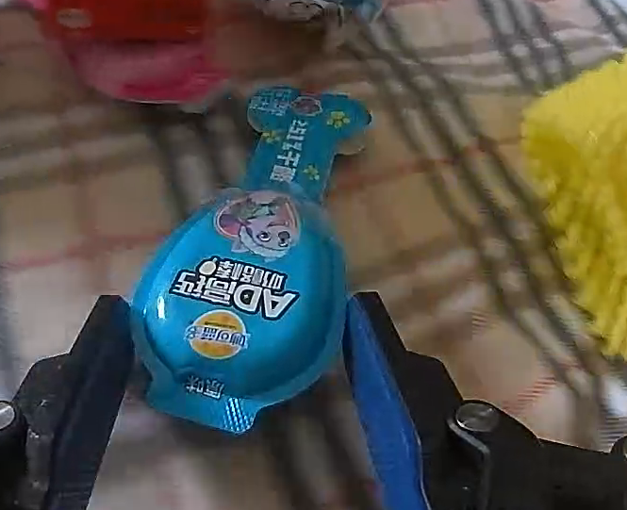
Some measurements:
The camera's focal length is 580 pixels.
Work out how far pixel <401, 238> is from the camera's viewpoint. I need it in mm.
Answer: about 164 mm
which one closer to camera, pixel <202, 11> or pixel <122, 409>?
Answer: pixel <122, 409>
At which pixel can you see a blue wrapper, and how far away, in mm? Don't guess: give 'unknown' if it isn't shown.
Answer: <239, 296>, 114 mm
